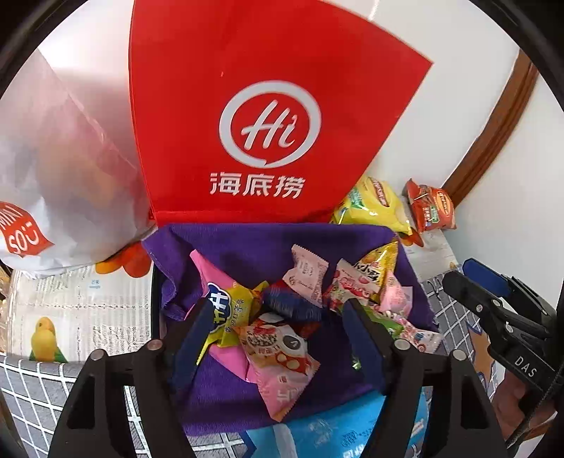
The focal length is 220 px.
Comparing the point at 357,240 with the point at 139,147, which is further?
the point at 357,240

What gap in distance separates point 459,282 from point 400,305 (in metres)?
0.13

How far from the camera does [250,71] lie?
0.11 meters

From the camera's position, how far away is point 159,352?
6.6 cm

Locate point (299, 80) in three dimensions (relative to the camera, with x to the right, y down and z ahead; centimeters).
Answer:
(1.6, -11.9, 12.3)

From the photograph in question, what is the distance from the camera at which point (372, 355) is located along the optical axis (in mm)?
73

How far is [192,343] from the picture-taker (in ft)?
0.27

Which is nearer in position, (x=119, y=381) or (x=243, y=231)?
(x=119, y=381)

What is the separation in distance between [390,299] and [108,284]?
33.3 cm

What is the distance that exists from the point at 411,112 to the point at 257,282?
0.39m

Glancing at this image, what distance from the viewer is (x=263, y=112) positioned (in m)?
0.14

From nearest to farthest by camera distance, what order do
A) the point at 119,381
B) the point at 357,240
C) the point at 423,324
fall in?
the point at 119,381
the point at 423,324
the point at 357,240

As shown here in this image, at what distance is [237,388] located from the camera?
17.0 centimetres

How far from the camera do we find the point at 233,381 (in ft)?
0.57

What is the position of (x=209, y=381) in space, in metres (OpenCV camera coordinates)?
(-0.064, 0.129, 0.168)

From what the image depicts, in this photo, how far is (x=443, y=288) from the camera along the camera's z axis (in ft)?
0.41

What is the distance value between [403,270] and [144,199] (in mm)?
369

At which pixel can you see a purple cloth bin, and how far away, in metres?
[247,243], 0.257 metres
